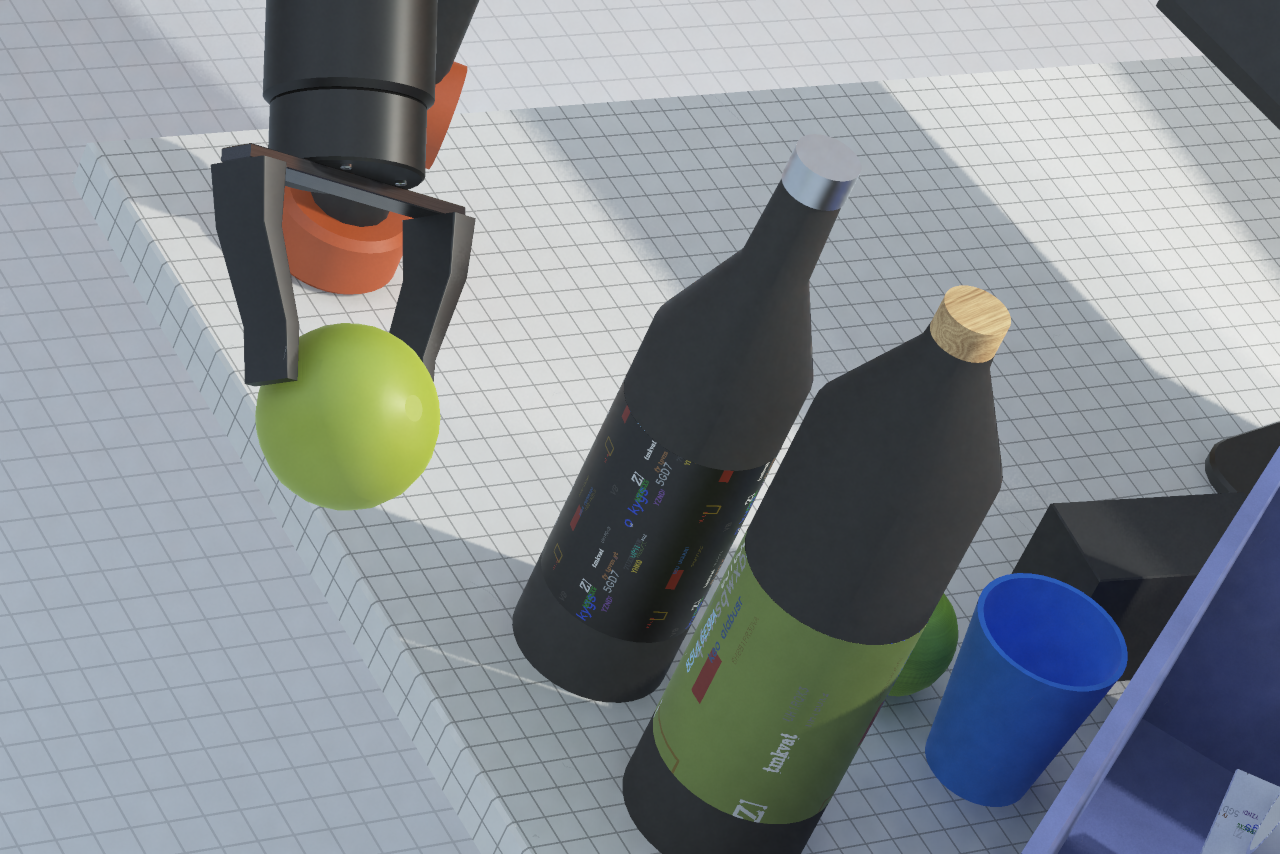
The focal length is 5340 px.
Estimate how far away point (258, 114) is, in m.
3.720
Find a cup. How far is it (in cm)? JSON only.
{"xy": [1021, 686], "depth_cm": 241.5}
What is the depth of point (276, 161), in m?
2.123
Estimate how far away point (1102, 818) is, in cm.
249.4
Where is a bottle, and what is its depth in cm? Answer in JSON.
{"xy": [684, 450], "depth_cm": 233.7}
